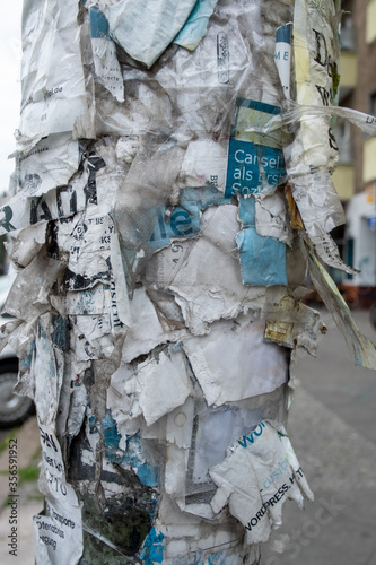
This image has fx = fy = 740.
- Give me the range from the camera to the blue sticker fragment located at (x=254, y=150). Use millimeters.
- 629 mm
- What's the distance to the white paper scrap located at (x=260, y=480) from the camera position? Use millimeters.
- 631 mm
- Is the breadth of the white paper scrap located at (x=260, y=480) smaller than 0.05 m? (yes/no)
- no
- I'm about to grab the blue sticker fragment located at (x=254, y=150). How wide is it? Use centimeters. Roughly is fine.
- 5 cm
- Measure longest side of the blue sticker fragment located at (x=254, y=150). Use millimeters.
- 77 mm
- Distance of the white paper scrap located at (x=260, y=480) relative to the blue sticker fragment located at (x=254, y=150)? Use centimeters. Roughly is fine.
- 28 cm
